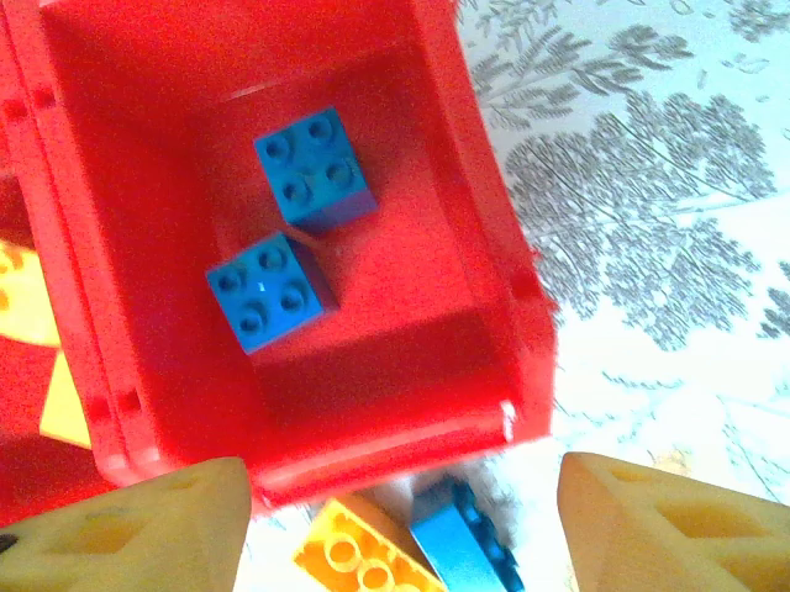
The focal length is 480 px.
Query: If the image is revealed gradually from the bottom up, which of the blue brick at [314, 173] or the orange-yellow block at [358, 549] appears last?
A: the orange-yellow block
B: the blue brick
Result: B
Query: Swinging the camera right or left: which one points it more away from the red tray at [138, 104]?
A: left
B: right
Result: B
